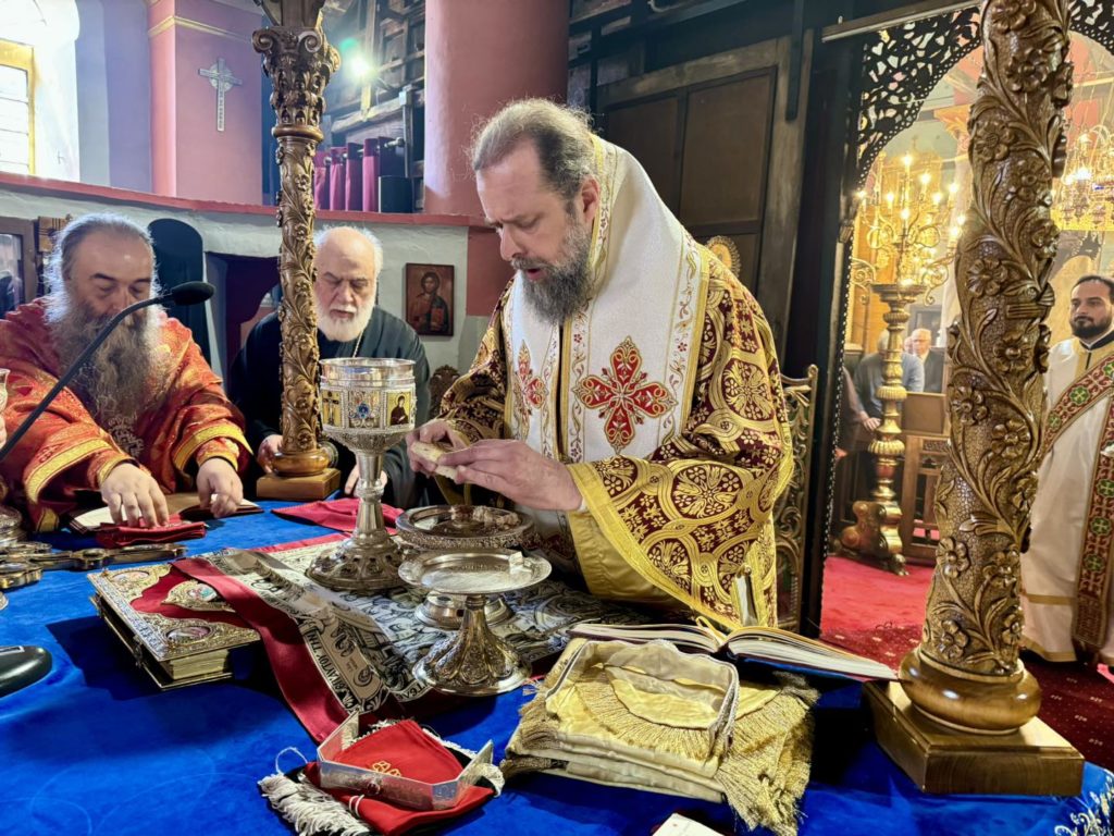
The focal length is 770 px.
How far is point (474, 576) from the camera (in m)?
1.403
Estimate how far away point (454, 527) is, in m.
1.713
